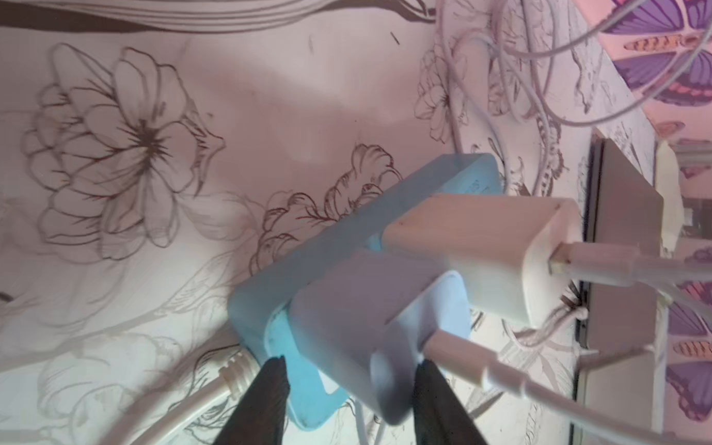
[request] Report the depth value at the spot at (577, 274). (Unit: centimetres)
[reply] 10.9 cm
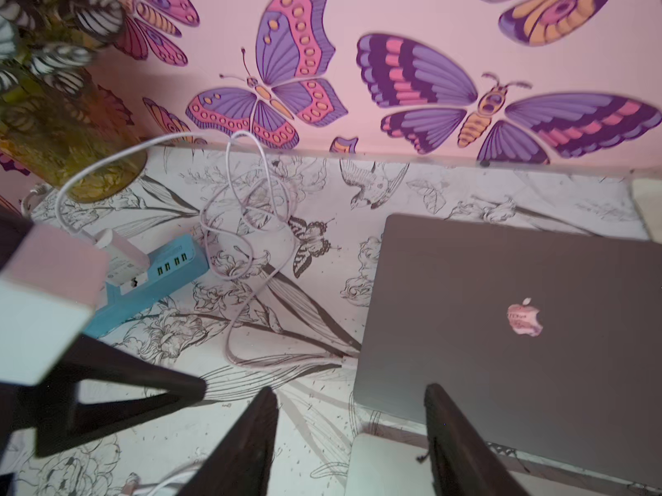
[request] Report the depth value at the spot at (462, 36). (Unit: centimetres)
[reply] 31.0 cm
